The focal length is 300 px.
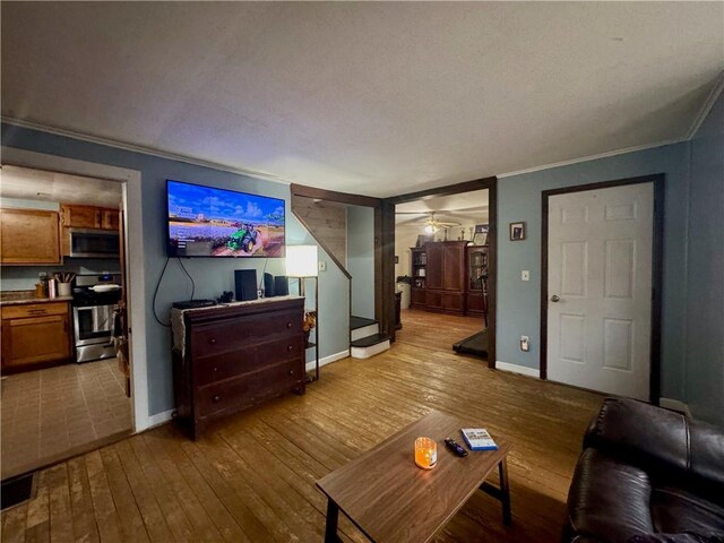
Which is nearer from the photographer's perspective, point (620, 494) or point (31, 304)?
point (620, 494)

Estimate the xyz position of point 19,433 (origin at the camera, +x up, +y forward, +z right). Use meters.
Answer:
(-1.24, 2.29, -2.62)

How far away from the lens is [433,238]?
25.9 feet

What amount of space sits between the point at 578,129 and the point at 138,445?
3.95m

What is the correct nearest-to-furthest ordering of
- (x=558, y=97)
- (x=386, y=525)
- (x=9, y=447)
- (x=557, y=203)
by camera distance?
(x=386, y=525) → (x=558, y=97) → (x=9, y=447) → (x=557, y=203)

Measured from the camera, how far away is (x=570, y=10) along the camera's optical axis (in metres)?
1.13

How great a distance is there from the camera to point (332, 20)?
3.81ft

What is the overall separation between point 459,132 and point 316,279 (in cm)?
202

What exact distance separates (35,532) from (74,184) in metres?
3.13

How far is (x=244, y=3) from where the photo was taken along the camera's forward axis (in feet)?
3.58

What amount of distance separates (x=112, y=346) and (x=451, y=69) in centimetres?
507

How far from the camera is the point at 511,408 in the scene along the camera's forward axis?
2600mm

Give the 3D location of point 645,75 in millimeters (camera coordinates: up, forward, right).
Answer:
(1008, 1535, 1455)

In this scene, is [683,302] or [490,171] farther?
[490,171]

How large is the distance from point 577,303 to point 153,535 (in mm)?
3642

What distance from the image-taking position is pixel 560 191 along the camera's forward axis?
3.04 metres

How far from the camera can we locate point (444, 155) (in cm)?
268

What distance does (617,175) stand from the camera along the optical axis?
2.74 meters

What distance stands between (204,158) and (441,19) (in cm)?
226

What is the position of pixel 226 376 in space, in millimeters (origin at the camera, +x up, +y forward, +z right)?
(-837, 2391, -1081)

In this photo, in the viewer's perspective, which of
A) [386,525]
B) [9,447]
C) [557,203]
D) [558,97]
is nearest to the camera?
[386,525]

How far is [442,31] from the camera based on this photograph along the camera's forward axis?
1217 millimetres

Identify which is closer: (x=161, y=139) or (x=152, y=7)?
(x=152, y=7)
